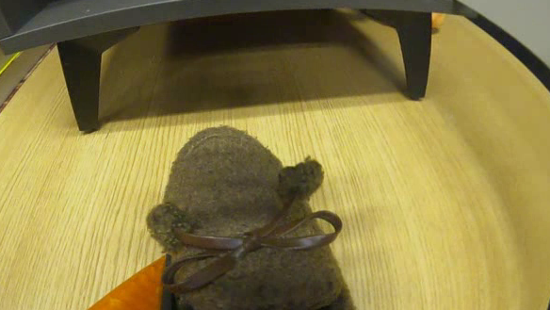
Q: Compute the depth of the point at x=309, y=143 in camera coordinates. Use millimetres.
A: 249mm
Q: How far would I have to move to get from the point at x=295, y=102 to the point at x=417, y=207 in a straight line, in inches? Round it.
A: 6in
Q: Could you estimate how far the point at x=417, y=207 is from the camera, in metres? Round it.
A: 0.20m
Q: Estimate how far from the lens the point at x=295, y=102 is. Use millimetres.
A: 284mm
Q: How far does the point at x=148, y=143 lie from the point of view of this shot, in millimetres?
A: 240mm
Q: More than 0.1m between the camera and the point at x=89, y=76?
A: yep
